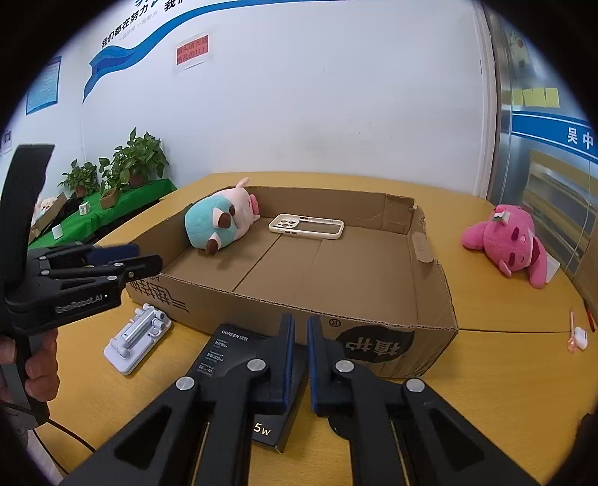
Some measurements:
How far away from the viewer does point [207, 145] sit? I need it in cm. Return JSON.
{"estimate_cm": 101.7}
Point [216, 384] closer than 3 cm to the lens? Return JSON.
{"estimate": false}
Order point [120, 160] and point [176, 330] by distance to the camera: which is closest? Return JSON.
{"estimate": "point [176, 330]"}
